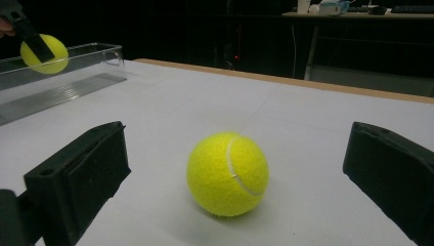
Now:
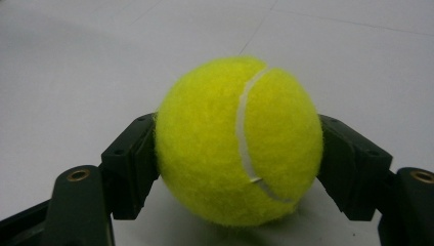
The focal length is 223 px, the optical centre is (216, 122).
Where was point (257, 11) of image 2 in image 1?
[245, 114]
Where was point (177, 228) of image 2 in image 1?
[190, 227]
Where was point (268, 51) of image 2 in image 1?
[251, 137]
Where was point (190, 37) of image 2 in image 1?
[202, 127]
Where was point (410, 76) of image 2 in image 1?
[335, 155]
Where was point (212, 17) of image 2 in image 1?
[216, 116]
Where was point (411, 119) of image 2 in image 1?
[333, 177]
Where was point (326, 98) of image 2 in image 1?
[284, 164]
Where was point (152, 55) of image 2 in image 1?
[177, 135]
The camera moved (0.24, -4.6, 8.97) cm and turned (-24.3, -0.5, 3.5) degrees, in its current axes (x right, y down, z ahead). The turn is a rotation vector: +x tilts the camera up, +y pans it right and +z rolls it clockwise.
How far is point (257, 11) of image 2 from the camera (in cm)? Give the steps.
Match in image 1: (245, 114)
Lens distortion: small
Corrected for the turn = (245, 114) rotated by (24.3, 0.5, -3.5) degrees = (247, 9)
Parallax in x = 247 − 257 = -10 px
Pixels from centre = 247 − 216 = 31 px
Depth = (focal length × move right − pixels from centre × move ahead) / parallax = (223 × 0.24 − 31 × 8.97) / (-10) = (53.52 − 278.07) / (-10) = -224.55 / (-10) = 22.5 cm
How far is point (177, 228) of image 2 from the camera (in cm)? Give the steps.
Match in image 1: (190, 227)
Lens distortion: small
Corrected for the turn = (190, 227) rotated by (24.3, 0.5, -3.5) degrees = (197, 127)
Parallax in y = 127 − 228 = -101 px
Pixels from centre = 127 − 122 = 5 px
Depth = (focal length × move down − pixels from centre × move ahead) / parallax = (223 × (-4.6) − 5 × 8.97) / (-101) = (-1025.8 − 44.85) / (-101) = -1070.65 / (-101) = 10.6 cm
